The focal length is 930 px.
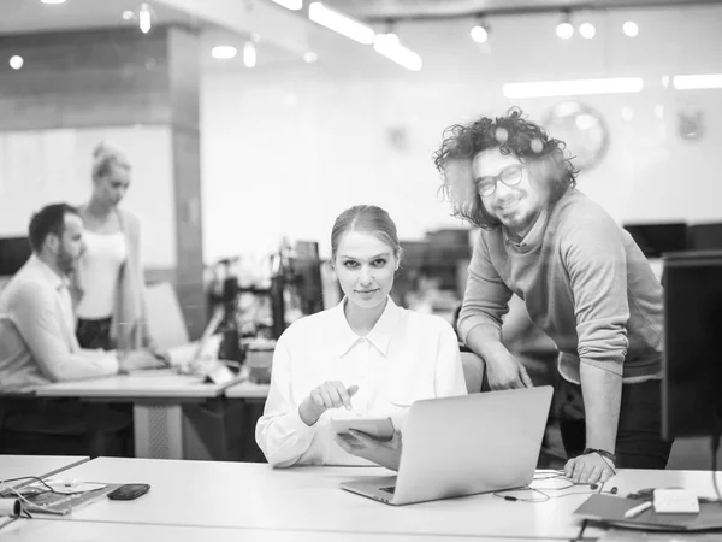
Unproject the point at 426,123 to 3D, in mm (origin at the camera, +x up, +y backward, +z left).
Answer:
(712, -4492, -317)

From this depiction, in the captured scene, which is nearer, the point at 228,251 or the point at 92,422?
the point at 92,422

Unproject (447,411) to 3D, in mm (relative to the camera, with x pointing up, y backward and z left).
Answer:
(-309, -2051, -190)

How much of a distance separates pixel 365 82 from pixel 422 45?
0.37 meters

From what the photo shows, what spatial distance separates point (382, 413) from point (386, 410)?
0.02 metres

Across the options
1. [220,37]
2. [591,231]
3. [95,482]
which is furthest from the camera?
[220,37]

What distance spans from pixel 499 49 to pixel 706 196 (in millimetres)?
1187

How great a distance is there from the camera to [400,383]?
8.93ft

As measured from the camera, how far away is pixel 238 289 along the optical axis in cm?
497

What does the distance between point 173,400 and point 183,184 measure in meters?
1.95

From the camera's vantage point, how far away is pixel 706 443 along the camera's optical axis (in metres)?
3.82

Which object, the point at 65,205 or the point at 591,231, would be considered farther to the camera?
the point at 65,205

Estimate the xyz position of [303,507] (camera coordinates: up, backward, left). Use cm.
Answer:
(-55, -217, 13)

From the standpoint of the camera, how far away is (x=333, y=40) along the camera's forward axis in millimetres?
4684

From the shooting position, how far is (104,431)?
4418 mm

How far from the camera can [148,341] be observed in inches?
202

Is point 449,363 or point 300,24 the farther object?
point 300,24

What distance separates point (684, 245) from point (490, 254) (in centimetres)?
125

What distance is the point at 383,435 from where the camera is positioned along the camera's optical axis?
230 centimetres

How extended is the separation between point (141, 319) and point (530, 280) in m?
2.52

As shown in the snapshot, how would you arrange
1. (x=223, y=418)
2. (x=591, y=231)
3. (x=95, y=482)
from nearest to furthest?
(x=95, y=482)
(x=591, y=231)
(x=223, y=418)

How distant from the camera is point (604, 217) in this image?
3320 mm

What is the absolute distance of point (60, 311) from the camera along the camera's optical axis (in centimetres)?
471
